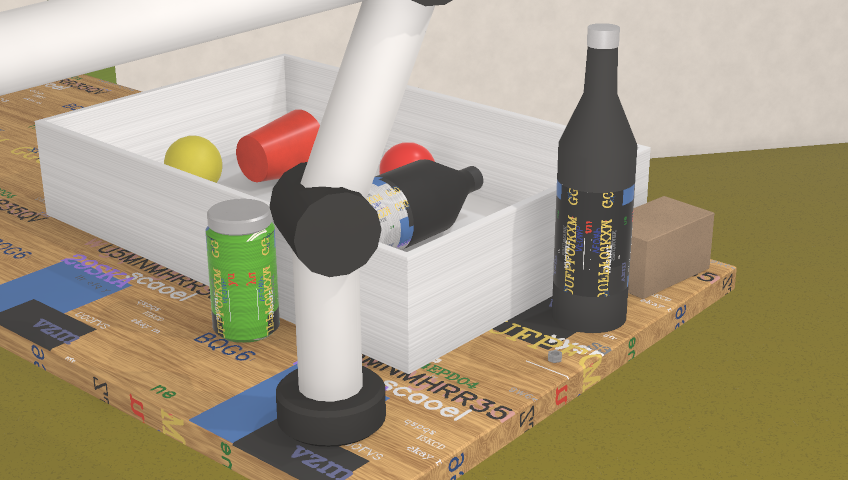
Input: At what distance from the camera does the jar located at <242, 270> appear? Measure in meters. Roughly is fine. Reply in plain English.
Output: The camera is 1.2 m from the jar located at <242, 270>.
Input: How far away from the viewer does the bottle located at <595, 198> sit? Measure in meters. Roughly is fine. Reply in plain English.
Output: That's 1.2 m.
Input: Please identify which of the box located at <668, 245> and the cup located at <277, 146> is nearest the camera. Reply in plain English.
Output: The box, by the look of it.
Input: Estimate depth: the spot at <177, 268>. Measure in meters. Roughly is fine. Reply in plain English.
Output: Around 1.4 m.
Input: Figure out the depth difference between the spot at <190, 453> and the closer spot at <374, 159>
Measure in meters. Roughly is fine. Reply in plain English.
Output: About 1.6 m further away.
